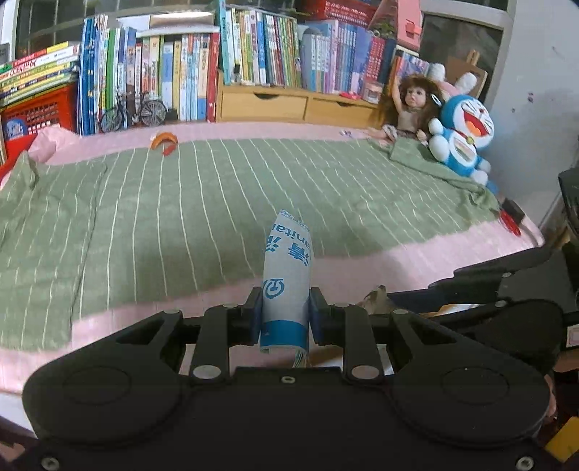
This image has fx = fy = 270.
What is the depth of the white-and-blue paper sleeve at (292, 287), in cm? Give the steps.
Actual size ≈ 2.4 cm
Endpoints: (262, 286), (309, 289)
Apparent size = √((309 − 262)² + (289 − 286)²) = 47 px
Depth = focal length × actual size / apparent size = 270 × 2.4 / 47 = 13.8 cm
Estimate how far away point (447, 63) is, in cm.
65.9
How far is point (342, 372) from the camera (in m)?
0.061
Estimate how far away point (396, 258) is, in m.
0.319
